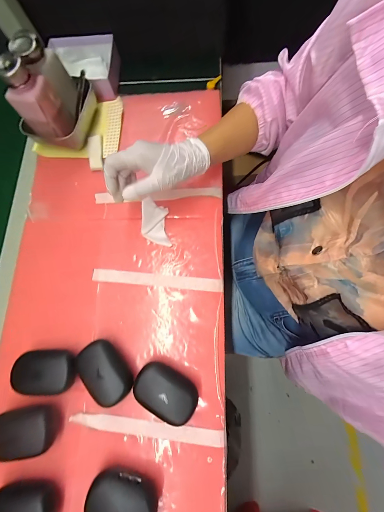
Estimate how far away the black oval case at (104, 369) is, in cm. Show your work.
Edges: (88, 344), (122, 399)
Real size ≈ 9.0 cm
Size in pixels = √((122 - 88)² + (399 - 344)²) = 65 px
Focal length ≈ 220 px
Depth = focal length · real size / size in pixels = 220 · 9.0 / 65 = 30.5 cm
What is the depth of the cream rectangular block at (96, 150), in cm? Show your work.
Edges: (94, 135), (95, 170)
Real size ≈ 6.5 cm
Size in pixels = √((95 - 94)² + (170 - 135)²) = 35 px
Depth = focal length · real size / size in pixels = 220 · 6.5 / 35 = 40.9 cm
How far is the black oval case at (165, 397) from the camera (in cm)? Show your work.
Edges: (138, 372), (194, 412)
Real size ≈ 9.2 cm
Size in pixels = √((194 - 138)² + (412 - 372)²) = 69 px
Depth = focal length · real size / size in pixels = 220 · 9.2 / 69 = 29.3 cm
